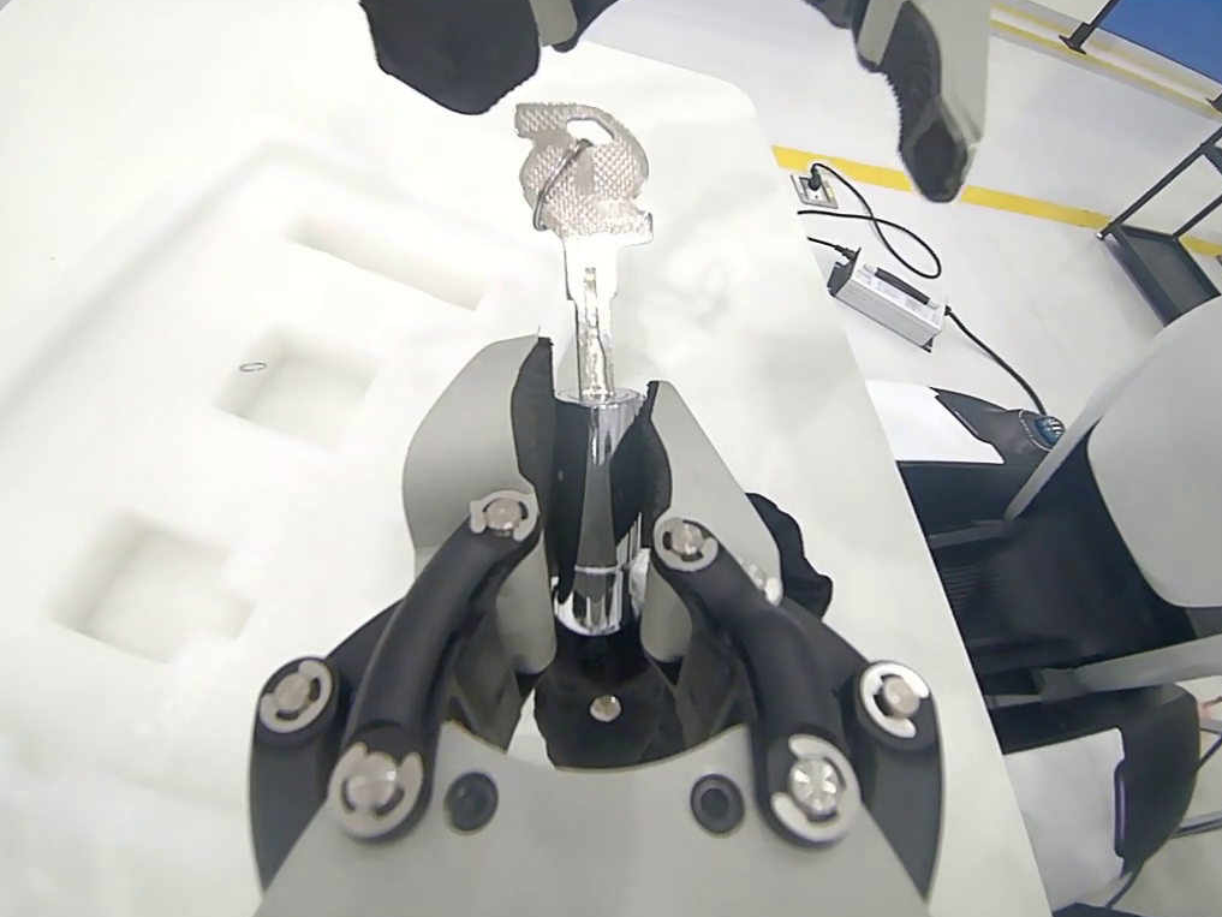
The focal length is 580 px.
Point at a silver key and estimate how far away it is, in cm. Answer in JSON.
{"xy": [583, 186], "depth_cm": 12.5}
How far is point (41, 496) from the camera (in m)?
0.187
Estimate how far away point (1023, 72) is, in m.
2.647
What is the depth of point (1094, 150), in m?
2.380
